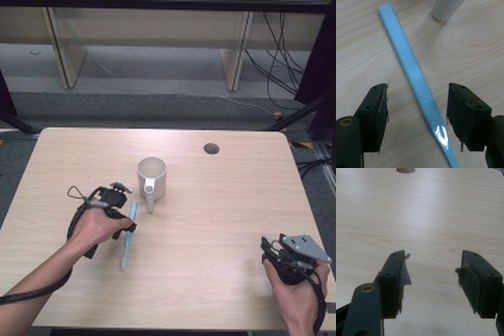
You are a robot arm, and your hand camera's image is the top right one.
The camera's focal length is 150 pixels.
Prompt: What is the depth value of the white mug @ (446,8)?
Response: 115 millimetres

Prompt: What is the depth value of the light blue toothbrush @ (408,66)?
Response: 125 millimetres

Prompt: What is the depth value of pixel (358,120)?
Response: 66 millimetres

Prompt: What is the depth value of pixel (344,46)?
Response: 119 millimetres

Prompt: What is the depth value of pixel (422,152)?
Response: 122 millimetres

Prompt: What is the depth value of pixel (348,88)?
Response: 116 millimetres

